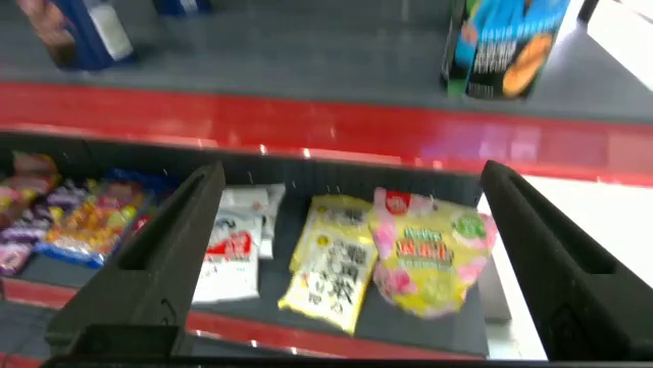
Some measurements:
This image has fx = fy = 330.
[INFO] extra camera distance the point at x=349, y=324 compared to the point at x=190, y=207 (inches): 17.5
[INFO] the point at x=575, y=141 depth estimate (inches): 8.5
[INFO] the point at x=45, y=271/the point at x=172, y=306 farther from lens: point at x=45, y=271
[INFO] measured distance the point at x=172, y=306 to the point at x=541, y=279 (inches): 3.8
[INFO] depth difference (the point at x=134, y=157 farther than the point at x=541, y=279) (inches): 27.5
